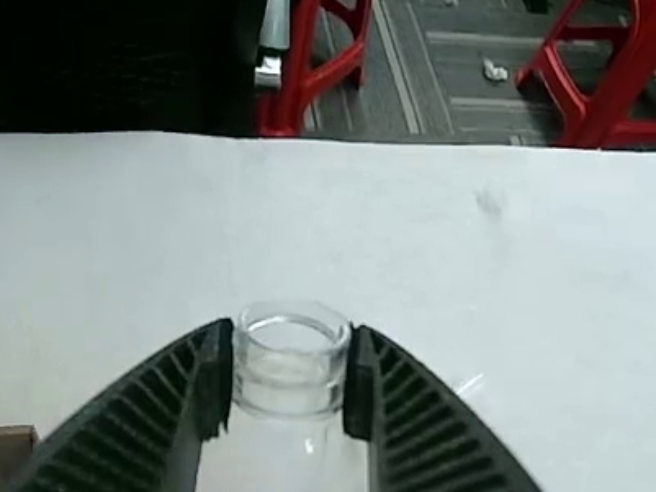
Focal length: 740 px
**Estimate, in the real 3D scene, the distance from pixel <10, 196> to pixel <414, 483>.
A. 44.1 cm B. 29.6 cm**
A. 44.1 cm

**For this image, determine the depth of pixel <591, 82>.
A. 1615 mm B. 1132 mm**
A. 1615 mm

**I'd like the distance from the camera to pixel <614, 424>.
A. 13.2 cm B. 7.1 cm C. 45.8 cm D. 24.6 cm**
C. 45.8 cm

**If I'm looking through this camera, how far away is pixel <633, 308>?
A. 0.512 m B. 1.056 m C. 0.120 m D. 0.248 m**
A. 0.512 m

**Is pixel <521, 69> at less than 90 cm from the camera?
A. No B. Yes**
A. No

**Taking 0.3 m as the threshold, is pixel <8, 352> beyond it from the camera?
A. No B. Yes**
B. Yes

